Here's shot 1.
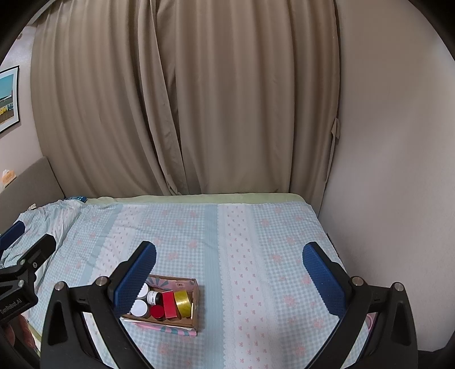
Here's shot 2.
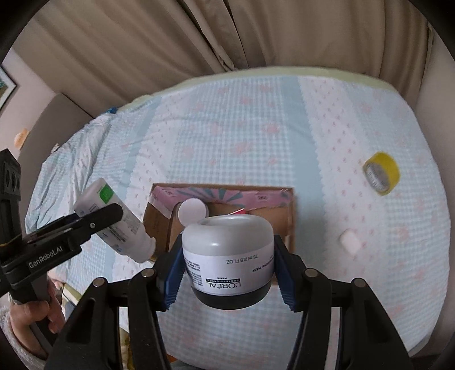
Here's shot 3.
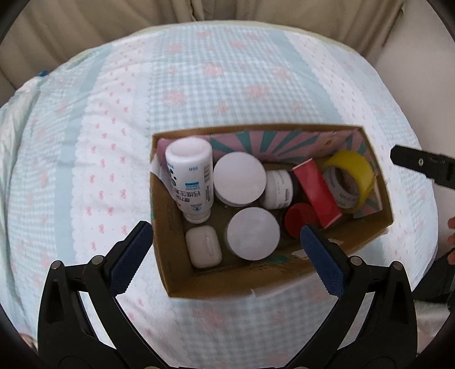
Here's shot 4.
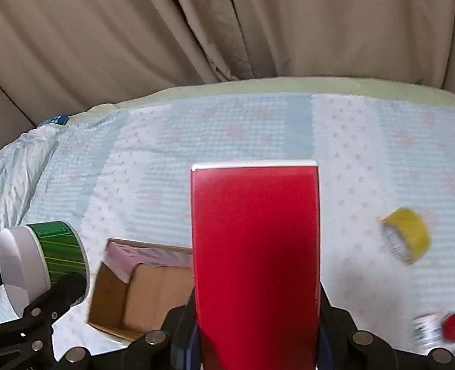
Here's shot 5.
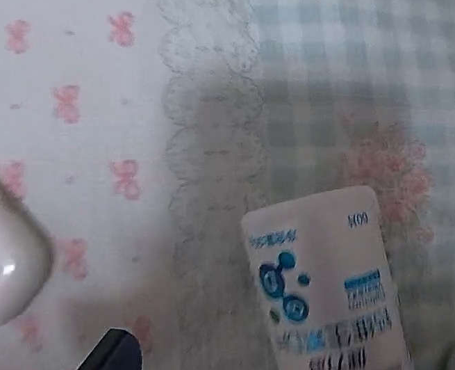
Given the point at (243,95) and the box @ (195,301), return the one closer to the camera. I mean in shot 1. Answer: box @ (195,301)
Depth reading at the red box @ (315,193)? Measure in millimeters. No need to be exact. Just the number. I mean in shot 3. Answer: 232
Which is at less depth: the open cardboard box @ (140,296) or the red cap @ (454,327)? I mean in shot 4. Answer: red cap
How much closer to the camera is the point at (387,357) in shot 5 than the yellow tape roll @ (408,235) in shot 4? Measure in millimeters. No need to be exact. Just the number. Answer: 225
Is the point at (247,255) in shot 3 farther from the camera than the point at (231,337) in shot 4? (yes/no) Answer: yes
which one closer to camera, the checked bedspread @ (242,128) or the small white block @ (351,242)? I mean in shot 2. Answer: small white block
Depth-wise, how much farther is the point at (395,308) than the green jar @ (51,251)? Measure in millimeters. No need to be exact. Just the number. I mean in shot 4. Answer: 199
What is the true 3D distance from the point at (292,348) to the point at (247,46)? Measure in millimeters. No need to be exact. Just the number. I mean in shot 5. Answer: 109
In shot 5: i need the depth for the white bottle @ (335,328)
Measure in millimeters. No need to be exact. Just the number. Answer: 133
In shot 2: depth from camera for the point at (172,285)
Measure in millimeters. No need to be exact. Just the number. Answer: 76
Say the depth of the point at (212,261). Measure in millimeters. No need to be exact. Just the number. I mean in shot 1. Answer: 665
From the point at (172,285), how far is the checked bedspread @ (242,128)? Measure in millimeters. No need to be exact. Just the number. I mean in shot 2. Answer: 482
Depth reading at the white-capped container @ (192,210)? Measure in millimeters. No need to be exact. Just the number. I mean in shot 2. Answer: 380
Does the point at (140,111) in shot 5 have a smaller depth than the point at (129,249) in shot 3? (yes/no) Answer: no
